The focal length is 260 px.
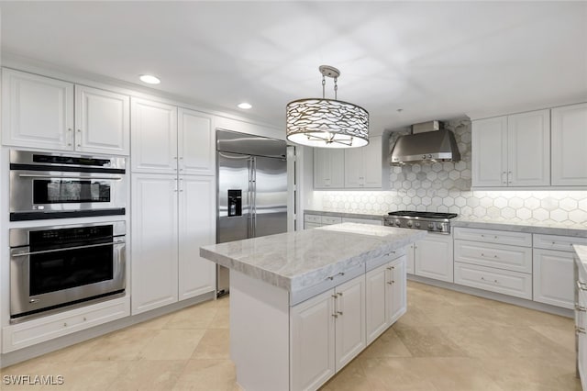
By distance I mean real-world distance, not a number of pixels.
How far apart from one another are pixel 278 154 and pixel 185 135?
1.40 metres

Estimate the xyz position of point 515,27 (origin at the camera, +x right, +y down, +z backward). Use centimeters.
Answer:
(138, -104, -163)

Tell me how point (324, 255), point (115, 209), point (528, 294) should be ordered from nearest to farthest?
point (324, 255)
point (115, 209)
point (528, 294)

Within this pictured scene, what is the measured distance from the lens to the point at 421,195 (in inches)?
165

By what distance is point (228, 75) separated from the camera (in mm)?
2350

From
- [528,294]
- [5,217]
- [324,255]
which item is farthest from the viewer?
[528,294]

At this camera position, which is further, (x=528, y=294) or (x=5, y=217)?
(x=528, y=294)

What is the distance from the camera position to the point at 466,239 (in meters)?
3.35

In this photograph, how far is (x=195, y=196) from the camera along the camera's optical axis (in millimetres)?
3051

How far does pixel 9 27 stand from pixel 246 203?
2485mm

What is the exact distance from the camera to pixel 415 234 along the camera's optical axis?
2303 millimetres

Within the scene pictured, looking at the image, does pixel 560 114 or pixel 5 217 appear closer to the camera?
pixel 5 217

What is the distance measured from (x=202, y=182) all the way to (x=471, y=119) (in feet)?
11.7

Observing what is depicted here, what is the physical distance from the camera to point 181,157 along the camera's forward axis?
2.92 metres

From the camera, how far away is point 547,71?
2.21m

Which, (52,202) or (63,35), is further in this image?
(52,202)

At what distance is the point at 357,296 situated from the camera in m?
1.89

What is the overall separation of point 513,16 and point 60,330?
396cm

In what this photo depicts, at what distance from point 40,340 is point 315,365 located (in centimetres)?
223

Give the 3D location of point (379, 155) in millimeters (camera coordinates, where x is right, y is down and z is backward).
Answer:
(1427, -664, -4379)

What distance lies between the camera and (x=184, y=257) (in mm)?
2963

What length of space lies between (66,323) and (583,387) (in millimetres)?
3656

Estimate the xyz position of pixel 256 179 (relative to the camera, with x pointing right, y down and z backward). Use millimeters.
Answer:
(-514, -222, -3641)
